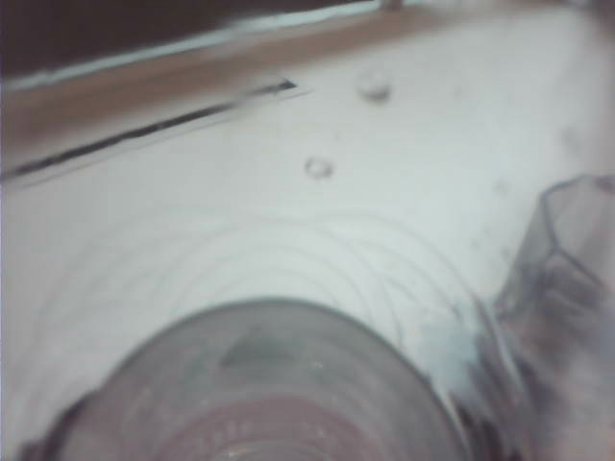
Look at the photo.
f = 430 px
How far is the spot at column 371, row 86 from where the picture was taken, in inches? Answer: That's 18.4 inches.
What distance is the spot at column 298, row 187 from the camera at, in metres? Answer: It's about 0.333 metres away.
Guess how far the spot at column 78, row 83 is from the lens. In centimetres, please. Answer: Depth: 42.3 centimetres.
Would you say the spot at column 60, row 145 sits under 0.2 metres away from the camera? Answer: No.
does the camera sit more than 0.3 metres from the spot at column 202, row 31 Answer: Yes.
